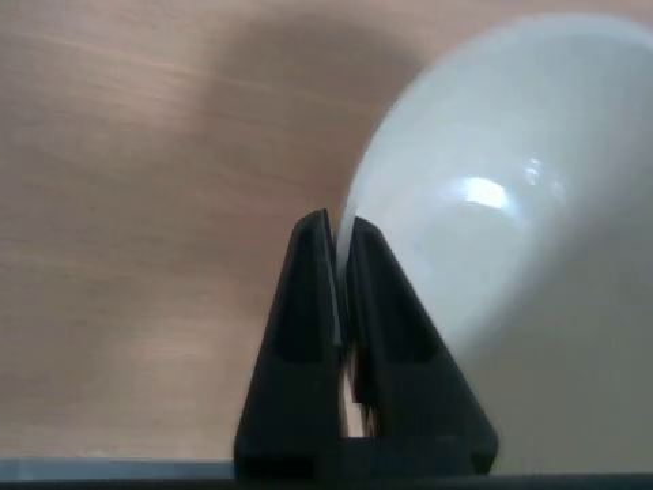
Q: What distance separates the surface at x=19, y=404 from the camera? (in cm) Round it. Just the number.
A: 14
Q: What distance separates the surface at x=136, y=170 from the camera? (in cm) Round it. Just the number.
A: 15
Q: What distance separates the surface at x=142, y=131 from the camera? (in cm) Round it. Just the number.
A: 15
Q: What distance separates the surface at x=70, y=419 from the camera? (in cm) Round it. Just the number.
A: 14
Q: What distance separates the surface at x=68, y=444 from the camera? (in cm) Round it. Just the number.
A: 14
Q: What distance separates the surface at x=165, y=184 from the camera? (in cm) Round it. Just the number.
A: 16
